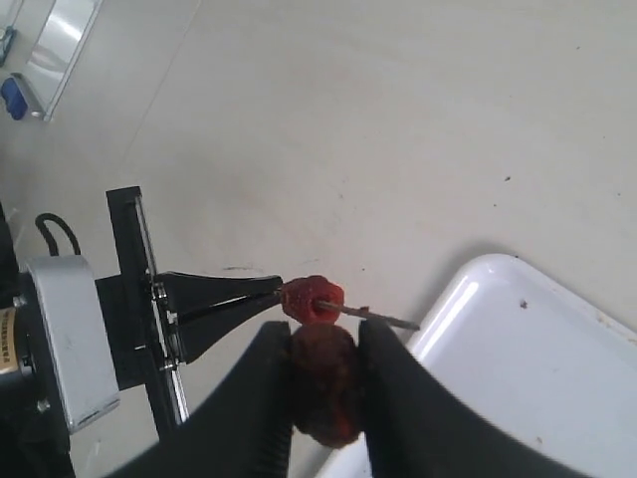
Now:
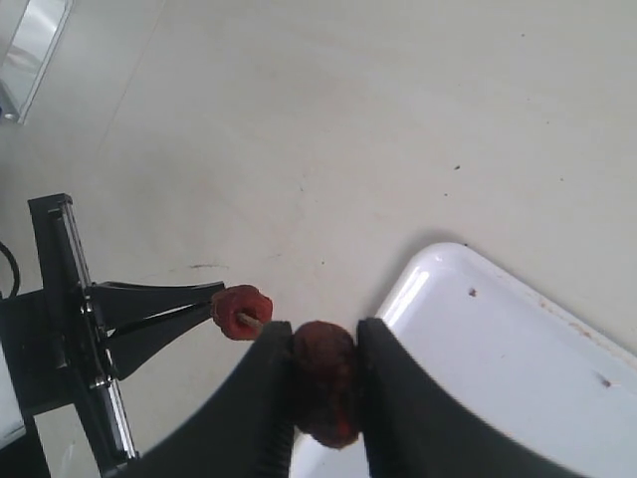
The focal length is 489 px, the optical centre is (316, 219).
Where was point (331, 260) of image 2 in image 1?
[373, 267]
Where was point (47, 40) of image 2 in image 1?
[74, 40]
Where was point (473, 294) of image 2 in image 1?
[524, 306]
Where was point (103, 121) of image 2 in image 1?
[132, 122]
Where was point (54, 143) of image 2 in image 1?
[81, 143]
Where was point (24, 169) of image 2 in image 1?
[50, 167]
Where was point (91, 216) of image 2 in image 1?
hidden
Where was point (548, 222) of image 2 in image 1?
[605, 236]
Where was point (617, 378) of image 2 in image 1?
out of view
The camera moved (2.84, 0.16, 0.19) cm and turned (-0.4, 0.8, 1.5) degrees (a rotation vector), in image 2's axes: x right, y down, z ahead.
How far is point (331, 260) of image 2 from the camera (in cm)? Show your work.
Same point in image 1: (373, 267)
Lens distortion: small
With the camera's turn undone = (373, 267) rotated by (0.4, -0.8, -1.5) degrees = (367, 262)
Parallax in x = 367 - 331 = 36 px
Pixels from centre = 367 - 316 = 51 px
Depth = (focal length * move right - pixels from centre * move ahead) / parallax = (489 * 2.84 - 51 * 0.19) / 36 = (1388.76 - 9.69) / 36 = 1379.07 / 36 = 38.3 cm
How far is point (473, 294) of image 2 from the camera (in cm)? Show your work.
Same point in image 1: (524, 306)
Lens distortion: small
With the camera's turn undone = (524, 306) rotated by (0.4, -0.8, -1.5) degrees = (518, 297)
Parallax in x = 518 - 473 = 45 px
Pixels from centre = 518 - 316 = 202 px
Depth = (focal length * move right - pixels from centre * move ahead) / parallax = (489 * 2.84 - 202 * 0.19) / 45 = (1388.76 - 38.38) / 45 = 1350.38 / 45 = 30.0 cm
